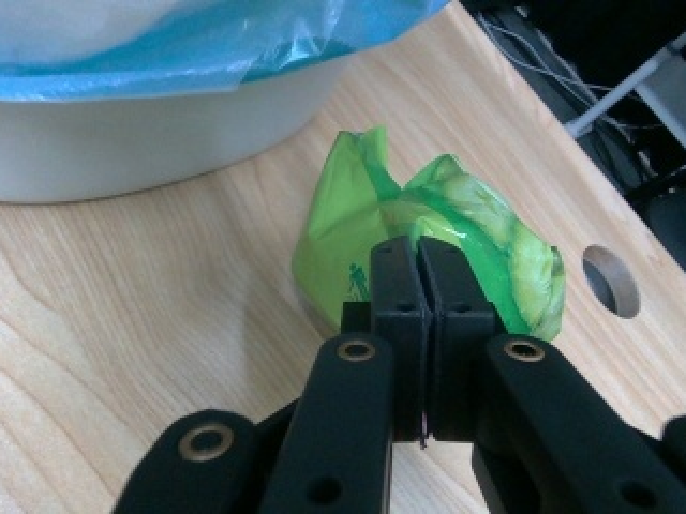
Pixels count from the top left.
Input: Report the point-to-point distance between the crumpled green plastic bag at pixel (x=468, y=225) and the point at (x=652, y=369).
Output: Approx. 20.9cm
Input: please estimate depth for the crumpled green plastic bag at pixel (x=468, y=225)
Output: Approx. 12.6cm
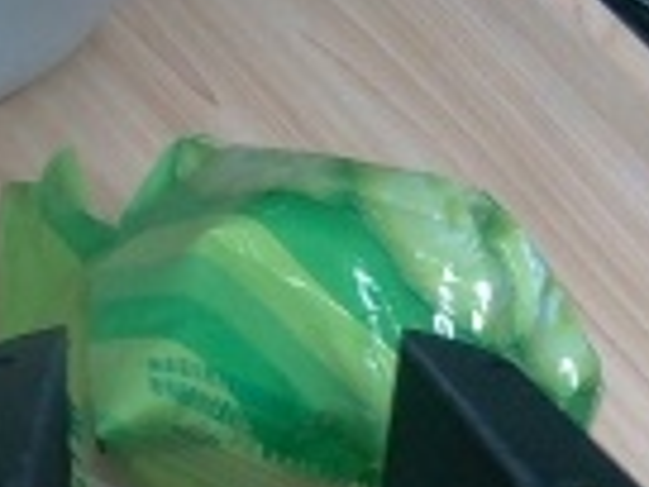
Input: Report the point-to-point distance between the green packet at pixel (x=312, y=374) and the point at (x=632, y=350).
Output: Approx. 17.8cm
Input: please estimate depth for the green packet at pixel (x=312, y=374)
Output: Approx. 11.5cm
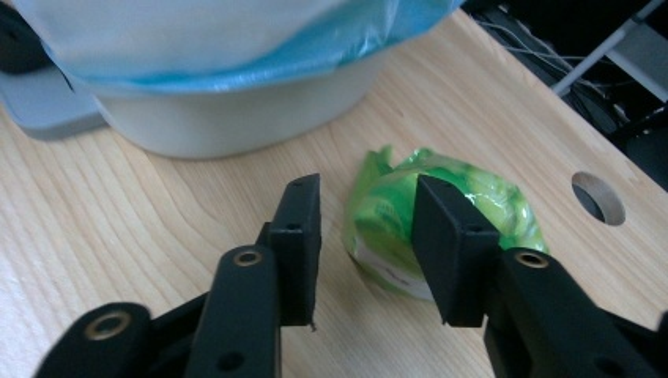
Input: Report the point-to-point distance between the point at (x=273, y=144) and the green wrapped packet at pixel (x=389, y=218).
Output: Approx. 10.1cm
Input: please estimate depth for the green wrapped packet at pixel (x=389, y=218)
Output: Approx. 11.7cm
